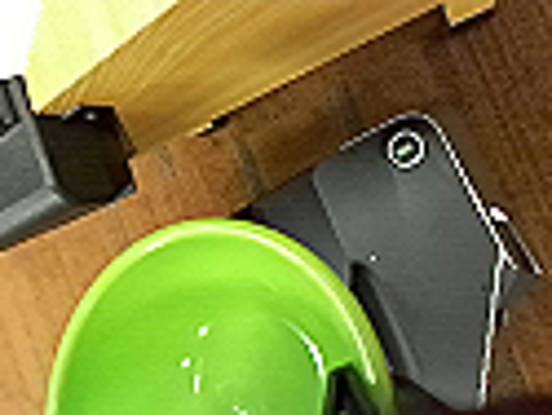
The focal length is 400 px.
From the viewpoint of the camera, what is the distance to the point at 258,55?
8.81 inches

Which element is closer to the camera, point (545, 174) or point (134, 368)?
point (134, 368)

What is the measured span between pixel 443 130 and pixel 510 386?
0.604m

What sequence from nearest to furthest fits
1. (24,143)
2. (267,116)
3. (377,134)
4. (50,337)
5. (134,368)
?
(134,368) < (24,143) < (377,134) < (267,116) < (50,337)

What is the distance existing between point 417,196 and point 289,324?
1.534ft

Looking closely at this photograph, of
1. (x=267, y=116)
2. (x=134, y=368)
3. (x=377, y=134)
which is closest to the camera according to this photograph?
(x=134, y=368)

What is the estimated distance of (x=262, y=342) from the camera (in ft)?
0.587

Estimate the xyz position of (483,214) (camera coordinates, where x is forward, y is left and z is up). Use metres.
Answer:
(0.537, -0.289, -0.009)

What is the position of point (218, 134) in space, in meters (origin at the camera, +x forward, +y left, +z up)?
(1.133, 0.159, 0.205)

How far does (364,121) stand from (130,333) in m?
0.812

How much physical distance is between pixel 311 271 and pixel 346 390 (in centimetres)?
4.2

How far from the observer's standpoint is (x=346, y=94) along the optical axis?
911mm

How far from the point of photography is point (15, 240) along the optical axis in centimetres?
28.4

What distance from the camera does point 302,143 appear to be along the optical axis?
3.260 ft

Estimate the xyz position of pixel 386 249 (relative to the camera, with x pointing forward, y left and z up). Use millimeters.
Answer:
(622, -176, -67)

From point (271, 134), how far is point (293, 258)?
91.7 cm

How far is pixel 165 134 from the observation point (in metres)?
0.322

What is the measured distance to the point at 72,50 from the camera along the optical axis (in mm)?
188

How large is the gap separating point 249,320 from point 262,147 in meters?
0.903

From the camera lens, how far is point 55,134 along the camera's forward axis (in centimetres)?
21.8

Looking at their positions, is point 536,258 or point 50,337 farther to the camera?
point 50,337

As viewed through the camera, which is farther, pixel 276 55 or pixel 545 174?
pixel 545 174

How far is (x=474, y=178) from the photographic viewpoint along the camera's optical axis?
0.569 m
